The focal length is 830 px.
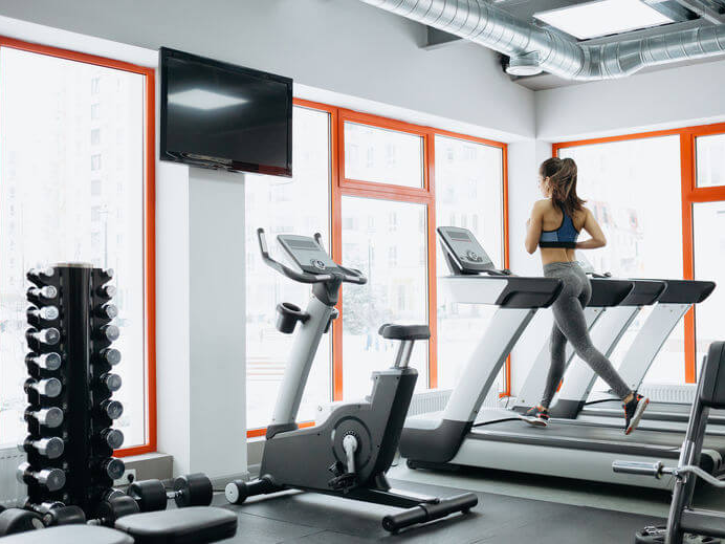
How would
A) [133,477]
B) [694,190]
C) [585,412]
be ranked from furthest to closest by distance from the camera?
[694,190], [585,412], [133,477]

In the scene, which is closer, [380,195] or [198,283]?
[198,283]

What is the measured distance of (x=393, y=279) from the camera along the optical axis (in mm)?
7001

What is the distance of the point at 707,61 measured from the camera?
23.5ft

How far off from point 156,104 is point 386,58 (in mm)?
2176

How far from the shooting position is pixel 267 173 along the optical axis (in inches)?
216

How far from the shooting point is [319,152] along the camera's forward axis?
636cm

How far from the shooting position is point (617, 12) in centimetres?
554

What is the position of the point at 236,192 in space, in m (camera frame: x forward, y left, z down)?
(5.32, 0.81, -0.51)

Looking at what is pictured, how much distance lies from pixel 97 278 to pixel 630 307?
381cm

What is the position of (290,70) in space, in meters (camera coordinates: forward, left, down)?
(5.65, 0.49, -1.37)

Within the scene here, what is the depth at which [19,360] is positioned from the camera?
463 cm

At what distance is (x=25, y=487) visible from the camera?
4.39 meters

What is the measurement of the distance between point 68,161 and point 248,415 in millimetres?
2088

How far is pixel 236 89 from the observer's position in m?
5.24

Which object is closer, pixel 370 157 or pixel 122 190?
pixel 122 190

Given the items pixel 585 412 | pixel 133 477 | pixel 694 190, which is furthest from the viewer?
pixel 694 190

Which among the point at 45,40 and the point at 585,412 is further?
the point at 585,412

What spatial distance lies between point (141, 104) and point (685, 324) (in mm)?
5067

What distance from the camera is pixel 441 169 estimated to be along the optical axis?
7.67 metres

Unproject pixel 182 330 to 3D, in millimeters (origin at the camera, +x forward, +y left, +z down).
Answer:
(5007, 1080, 353)

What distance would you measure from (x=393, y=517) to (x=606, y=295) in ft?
7.95

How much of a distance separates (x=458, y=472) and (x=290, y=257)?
1984 mm
